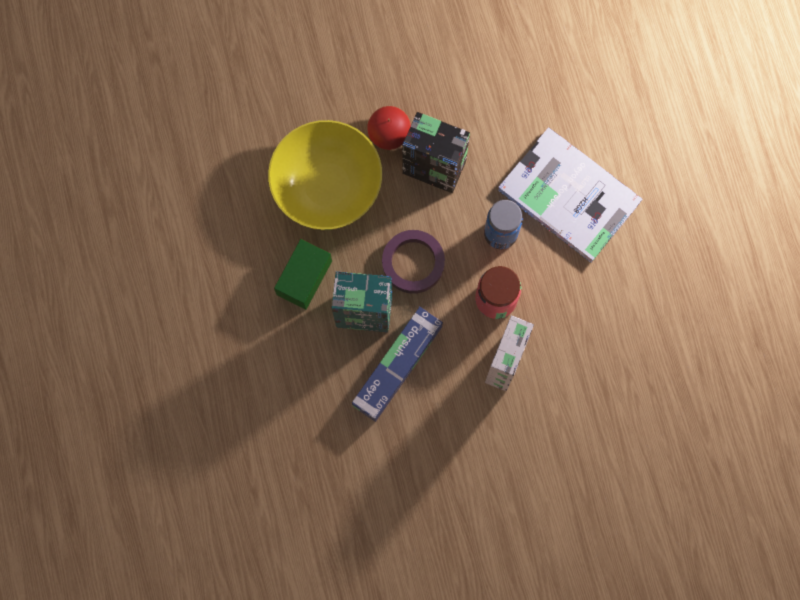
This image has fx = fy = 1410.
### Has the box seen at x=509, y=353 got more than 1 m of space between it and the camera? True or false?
true

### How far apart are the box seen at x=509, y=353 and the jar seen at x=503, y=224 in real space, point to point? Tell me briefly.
0.23 m

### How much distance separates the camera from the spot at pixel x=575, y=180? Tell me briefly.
Roughly 2.49 m.

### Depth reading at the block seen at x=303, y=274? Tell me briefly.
Depth: 2.41 m.

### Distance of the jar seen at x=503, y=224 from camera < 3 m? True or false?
true

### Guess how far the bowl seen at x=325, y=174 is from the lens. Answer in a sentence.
The bowl seen at x=325, y=174 sits about 2.51 m away.

